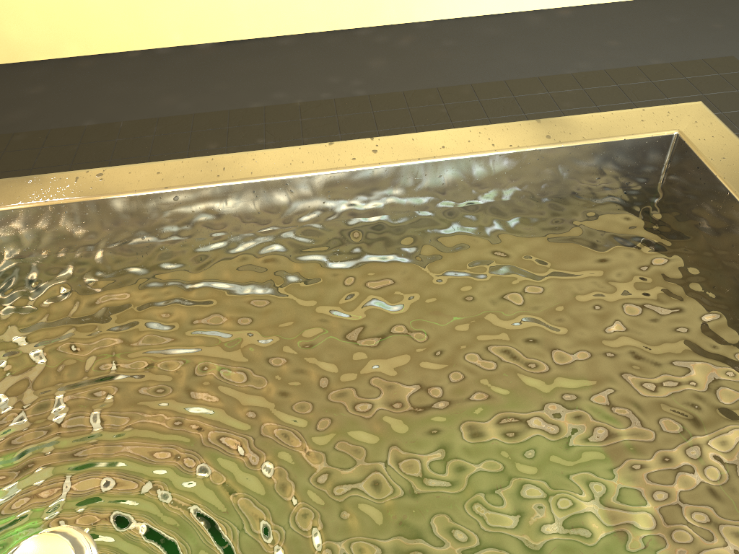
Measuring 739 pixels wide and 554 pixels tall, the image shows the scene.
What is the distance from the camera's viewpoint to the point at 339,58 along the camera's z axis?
3.14 m

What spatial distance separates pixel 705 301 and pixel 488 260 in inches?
13.7

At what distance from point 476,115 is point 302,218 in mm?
1694

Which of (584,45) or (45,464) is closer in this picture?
(45,464)

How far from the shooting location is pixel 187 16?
10.7 ft

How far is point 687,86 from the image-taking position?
9.11ft

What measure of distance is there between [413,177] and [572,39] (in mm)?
2413

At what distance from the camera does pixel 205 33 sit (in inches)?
131

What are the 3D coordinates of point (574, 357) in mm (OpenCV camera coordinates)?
(304, 134, 948)

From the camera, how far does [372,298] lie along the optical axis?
106 cm

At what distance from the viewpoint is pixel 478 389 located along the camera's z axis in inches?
36.0

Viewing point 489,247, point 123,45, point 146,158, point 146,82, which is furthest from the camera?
point 123,45

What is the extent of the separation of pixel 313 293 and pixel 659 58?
259 cm

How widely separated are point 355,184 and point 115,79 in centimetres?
241

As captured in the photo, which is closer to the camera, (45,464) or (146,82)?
(45,464)

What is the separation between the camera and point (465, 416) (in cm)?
88

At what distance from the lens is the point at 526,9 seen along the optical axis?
11.3 ft

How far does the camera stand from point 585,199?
122 cm

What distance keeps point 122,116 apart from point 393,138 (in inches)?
80.3

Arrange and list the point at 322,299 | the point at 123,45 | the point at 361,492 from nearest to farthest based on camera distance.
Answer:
the point at 361,492
the point at 322,299
the point at 123,45

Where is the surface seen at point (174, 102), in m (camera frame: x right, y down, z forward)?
(-0.89, -0.75, 2.90)

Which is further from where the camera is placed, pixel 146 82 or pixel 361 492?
pixel 146 82

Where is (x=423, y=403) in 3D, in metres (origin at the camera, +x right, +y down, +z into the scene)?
(0.08, 0.19, 0.90)
